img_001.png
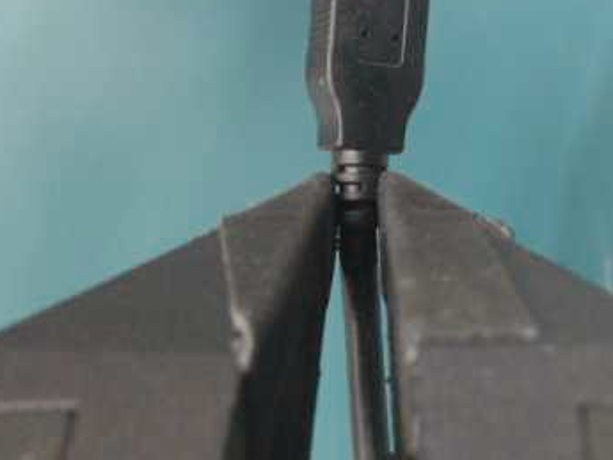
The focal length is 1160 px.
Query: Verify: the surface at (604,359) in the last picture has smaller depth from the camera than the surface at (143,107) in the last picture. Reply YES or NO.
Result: YES
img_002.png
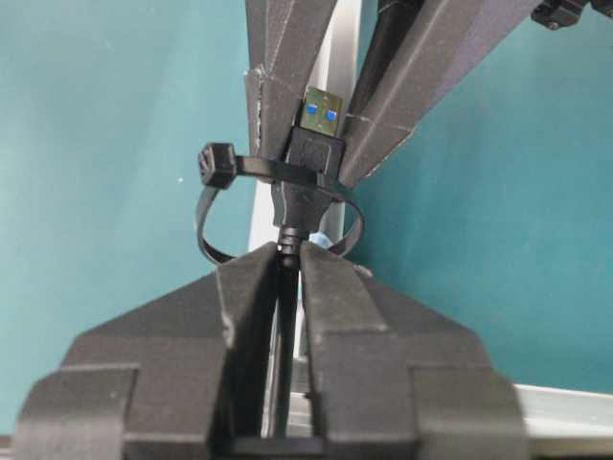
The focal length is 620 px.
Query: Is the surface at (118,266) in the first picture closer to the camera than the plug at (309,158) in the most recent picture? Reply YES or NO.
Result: NO
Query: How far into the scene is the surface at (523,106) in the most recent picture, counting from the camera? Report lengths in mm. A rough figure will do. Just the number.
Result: 251
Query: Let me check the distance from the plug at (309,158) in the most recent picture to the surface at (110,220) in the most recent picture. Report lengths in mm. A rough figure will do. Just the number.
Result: 88
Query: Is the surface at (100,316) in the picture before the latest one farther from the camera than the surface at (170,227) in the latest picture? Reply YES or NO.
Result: NO
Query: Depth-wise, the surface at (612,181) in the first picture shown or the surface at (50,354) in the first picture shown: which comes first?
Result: surface at (50,354) in the first picture shown
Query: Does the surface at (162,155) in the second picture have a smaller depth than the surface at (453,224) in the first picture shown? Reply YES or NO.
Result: NO
